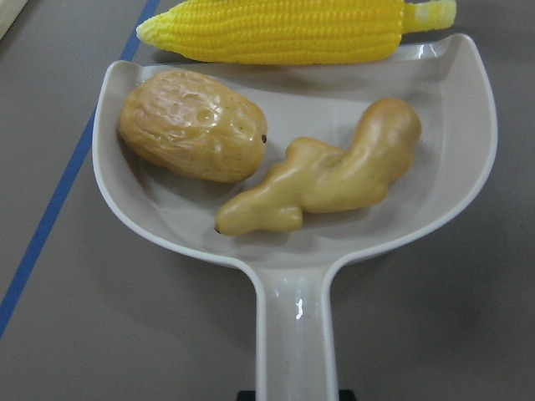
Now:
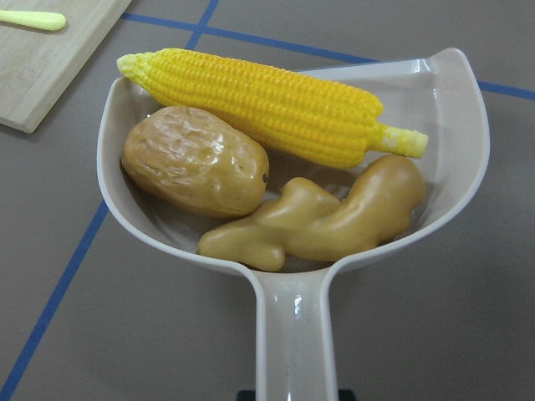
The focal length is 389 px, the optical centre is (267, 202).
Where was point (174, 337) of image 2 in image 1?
[173, 314]
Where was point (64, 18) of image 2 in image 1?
out of view
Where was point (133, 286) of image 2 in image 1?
[120, 252]
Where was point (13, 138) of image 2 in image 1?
out of view
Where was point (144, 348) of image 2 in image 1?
[137, 328]
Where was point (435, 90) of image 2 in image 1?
out of view
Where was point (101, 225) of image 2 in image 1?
[77, 177]
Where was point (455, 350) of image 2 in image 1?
[526, 327]
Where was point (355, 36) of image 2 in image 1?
out of view
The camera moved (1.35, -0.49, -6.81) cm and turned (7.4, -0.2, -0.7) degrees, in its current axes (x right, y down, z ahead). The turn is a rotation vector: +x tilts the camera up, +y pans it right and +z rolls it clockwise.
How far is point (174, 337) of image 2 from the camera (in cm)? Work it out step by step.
Same point in image 1: (173, 314)
Lens distortion: small
With the camera's turn undone = (173, 314) rotated by (-7.4, 0.2, 0.7) degrees = (168, 369)
Shift in y = 369 - 337 = 32 px
Pixels from centre = 369 - 202 = 167 px
Depth = (focal length * move down - pixels from centre * move ahead) / shift = (389 * (-0.49) - 167 * (-6.81)) / 32 = (-190.61 - (-1137.27)) / 32 = 946.66 / 32 = 29.6 cm
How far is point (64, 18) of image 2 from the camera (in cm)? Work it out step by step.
Same point in image 1: out of view, so can't triangulate
Depth ~ 41.6 cm
